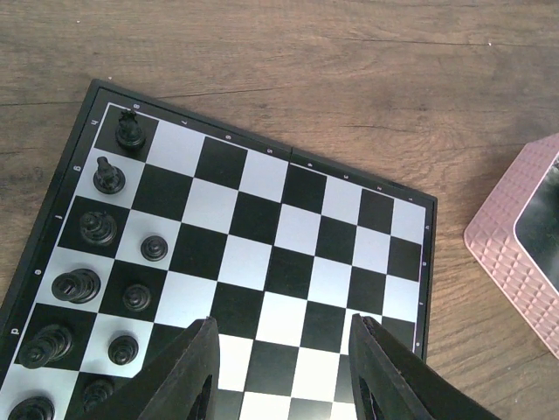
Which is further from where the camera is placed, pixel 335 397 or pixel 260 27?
pixel 260 27

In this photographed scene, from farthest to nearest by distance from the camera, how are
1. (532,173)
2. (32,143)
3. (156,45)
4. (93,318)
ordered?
(532,173)
(156,45)
(32,143)
(93,318)

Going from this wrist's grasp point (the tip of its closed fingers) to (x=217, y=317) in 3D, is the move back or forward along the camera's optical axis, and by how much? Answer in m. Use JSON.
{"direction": "forward", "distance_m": 0.123}

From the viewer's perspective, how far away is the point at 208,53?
10.64 inches

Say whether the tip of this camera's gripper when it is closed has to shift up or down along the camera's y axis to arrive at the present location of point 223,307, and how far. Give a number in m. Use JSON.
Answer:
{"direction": "down", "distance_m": 0.026}

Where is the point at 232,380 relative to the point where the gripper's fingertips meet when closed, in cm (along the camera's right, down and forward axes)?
(-3.2, 7.0, 11.8)

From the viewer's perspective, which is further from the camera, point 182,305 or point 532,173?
point 532,173

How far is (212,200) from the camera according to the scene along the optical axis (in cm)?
23.1

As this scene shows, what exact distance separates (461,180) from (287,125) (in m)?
0.187

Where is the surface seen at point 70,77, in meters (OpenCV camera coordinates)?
(-0.145, -0.092, 0.231)

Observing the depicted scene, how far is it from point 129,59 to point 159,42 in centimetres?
2.7

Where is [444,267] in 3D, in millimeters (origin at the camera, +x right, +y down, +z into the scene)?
(147, 49, 310)

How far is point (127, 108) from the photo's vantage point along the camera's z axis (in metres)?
0.224

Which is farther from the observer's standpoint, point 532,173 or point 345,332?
point 532,173

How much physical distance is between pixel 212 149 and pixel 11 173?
123 mm

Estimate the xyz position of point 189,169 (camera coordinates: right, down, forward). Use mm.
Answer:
(-63, -29, 230)

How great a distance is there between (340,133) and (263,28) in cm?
11.2

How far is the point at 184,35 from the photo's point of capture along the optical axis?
0.266m

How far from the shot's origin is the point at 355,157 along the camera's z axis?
299 millimetres

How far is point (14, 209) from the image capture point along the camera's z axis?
20.5cm

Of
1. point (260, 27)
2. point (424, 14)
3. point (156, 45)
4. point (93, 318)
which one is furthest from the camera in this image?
point (424, 14)

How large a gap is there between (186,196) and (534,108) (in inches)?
16.49

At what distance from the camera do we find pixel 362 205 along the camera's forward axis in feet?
0.895

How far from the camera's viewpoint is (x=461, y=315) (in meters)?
0.307

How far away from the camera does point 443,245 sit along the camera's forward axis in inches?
12.39

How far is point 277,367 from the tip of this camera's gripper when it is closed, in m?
0.146

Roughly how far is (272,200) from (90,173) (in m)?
0.118
